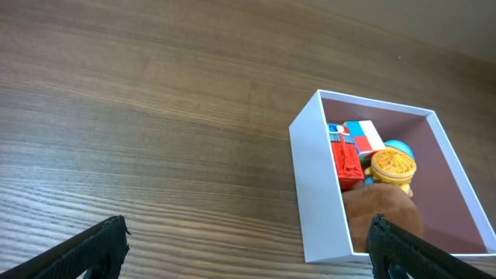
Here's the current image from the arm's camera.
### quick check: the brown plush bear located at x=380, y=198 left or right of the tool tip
right

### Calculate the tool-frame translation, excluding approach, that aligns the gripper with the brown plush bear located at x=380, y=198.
5.9 inches right and 4.3 inches down

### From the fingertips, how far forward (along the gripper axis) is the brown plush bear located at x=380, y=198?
6.1 inches

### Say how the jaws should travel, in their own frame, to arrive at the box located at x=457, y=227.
10.2 inches right, 6.3 inches down and 6.2 inches forward

